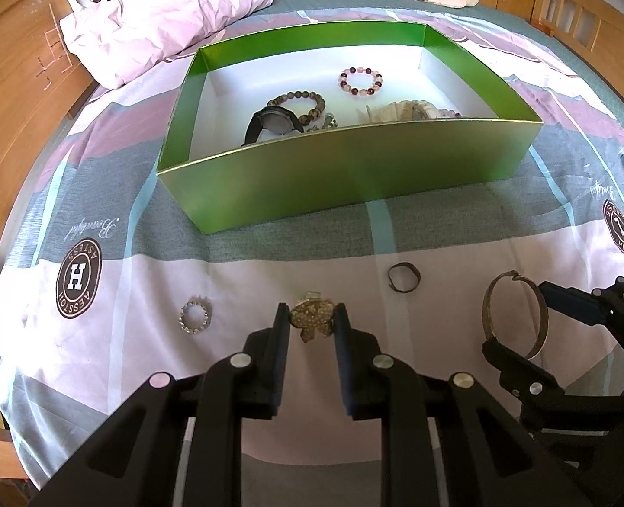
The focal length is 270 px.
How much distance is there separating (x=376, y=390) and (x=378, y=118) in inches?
8.37

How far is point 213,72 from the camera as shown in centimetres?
23.7

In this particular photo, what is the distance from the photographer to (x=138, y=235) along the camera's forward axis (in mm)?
190

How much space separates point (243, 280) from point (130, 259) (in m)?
0.106

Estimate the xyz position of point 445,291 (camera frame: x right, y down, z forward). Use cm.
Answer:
(8.8, 2.6, 15.9)

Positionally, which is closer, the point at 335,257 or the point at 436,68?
the point at 335,257

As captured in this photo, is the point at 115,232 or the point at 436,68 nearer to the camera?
the point at 115,232

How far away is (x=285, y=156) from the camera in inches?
5.32

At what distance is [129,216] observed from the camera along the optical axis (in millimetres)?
202

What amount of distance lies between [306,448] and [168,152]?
195mm

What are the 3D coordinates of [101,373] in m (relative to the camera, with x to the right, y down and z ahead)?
(-0.165, 0.097, 0.145)

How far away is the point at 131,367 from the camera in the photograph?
148 millimetres

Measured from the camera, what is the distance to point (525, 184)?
189 millimetres

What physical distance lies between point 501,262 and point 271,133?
0.227 m

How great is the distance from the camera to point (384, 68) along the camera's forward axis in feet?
0.884

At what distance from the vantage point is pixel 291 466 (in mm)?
119

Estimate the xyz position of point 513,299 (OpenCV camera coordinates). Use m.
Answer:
(0.145, 0.035, 0.150)

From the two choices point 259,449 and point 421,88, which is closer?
point 259,449

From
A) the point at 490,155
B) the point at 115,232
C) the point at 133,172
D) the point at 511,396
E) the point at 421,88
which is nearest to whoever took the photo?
the point at 511,396

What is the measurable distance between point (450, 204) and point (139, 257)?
249 millimetres

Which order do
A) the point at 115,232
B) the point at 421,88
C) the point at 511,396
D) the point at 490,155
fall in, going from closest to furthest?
the point at 511,396 < the point at 490,155 < the point at 115,232 < the point at 421,88

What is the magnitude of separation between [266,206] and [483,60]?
1.562ft

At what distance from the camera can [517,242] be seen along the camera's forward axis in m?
0.167
